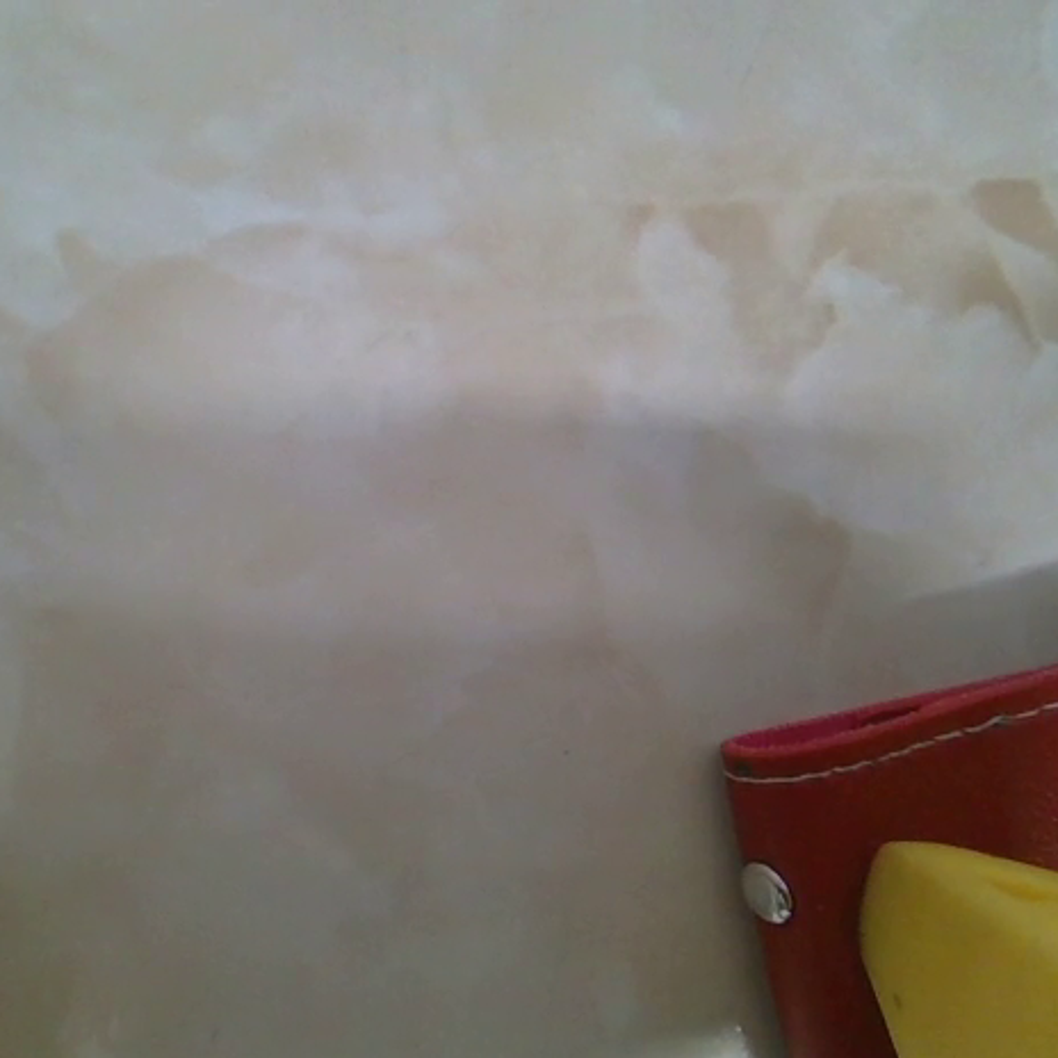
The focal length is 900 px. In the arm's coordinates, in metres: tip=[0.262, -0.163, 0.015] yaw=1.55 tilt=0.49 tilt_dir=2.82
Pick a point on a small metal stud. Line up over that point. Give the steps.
Small metal stud: at (767, 890)
Spot straight below the gripper: (407, 862)
Gap right in the image ≈ 0.039 m
Gap up in the image ≈ -0.002 m
Image right, in the arm's axes = (cos(yaw), sin(yaw)) = (cos(1.55), sin(1.55)) = (0.021, 1.000)
Image up, in the arm's axes = (-sin(yaw), cos(yaw)) = (-1.000, 0.021)
Move = gap right × image right + gap up × image up = 0.039 × (0.021, 1.000) + (-0.002) × (-1.000, 0.021) = (0.003, 0.039) m
Goal = tip + move = (0.262, -0.163) + (0.003, 0.039) = (0.265, -0.124) m
Length of the move = √(0.003² + 0.039²) = 0.039 m
Lined up before moving (within 0.02 m)? 0.039 ≥ 0.02, so no
